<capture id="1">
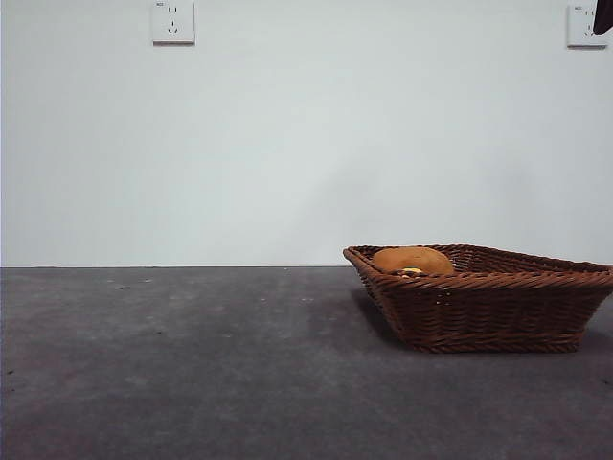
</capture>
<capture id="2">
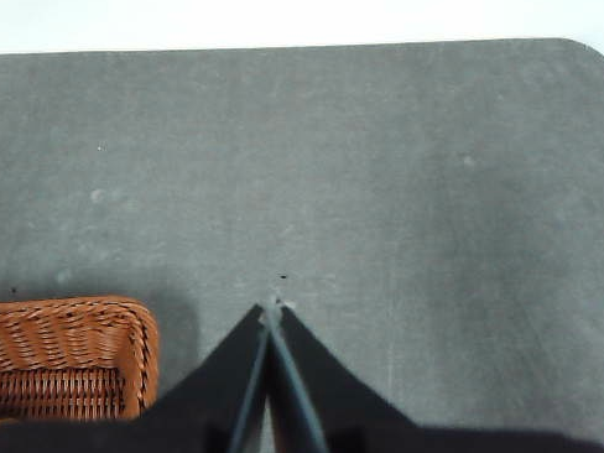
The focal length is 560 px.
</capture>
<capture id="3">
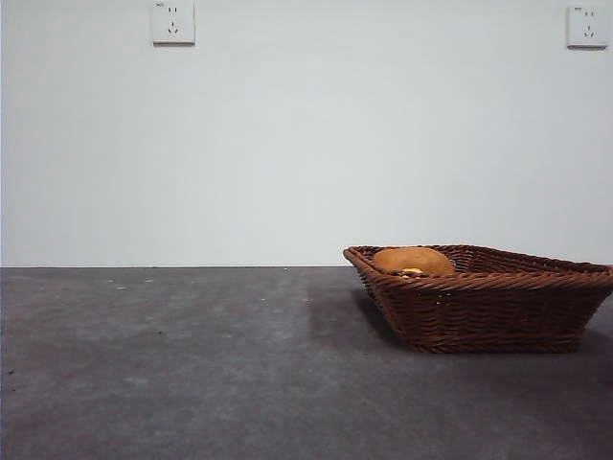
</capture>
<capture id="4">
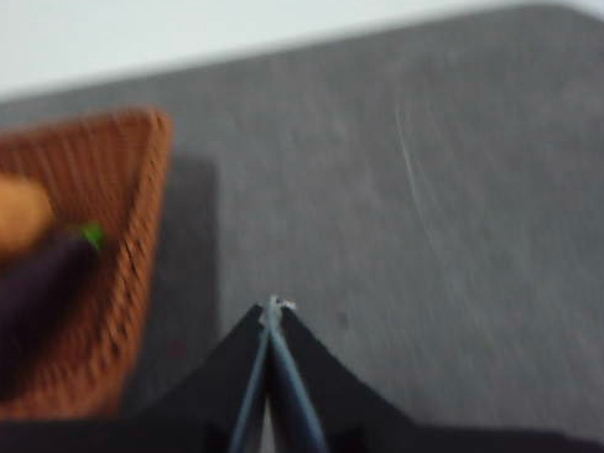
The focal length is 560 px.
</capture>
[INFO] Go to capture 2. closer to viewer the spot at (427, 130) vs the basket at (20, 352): the basket at (20, 352)
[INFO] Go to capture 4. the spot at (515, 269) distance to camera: 0.321 metres
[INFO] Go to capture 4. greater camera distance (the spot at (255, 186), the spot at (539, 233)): the spot at (255, 186)
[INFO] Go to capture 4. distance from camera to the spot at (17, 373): 0.280 metres
